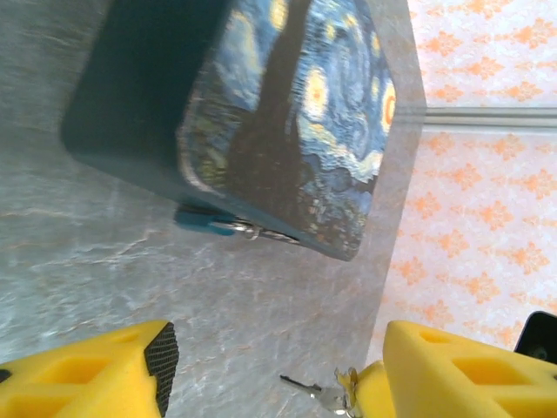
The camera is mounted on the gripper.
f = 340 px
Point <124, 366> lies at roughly 7 cm from the camera.
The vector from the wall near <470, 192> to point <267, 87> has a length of 69 cm.
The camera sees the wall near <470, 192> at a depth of 68 cm.
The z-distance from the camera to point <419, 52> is 59 cm.
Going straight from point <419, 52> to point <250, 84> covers 60 cm.
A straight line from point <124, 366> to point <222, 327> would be 19 cm long.
